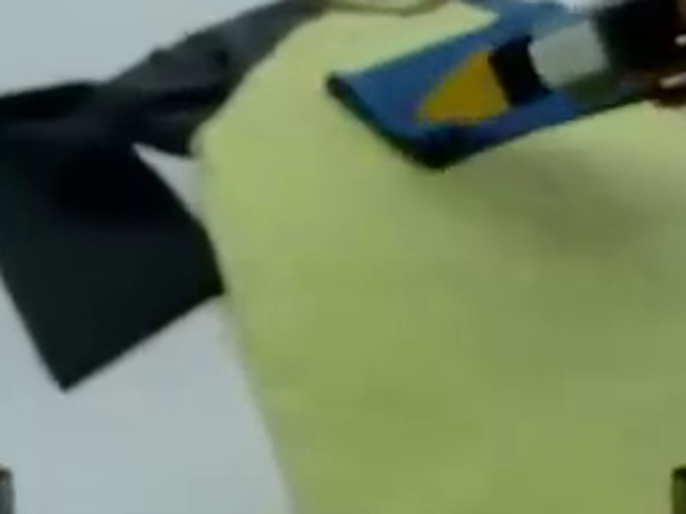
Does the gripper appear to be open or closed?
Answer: The gripper appears to be open, as its tips are visible far apart at the lower left and right edges.
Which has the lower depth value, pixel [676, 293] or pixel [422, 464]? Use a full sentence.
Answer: Between pixel [676, 293] and pixel [422, 464], the one closer to the camera is pixel [422, 464].
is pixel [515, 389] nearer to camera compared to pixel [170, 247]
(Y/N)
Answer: Y.
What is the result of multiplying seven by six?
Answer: The product of seven and six is forty-two.
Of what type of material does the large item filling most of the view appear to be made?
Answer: Soft fabric
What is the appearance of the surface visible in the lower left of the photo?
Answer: A plain, pale grey surface
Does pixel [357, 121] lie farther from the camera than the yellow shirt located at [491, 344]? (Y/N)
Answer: Y.
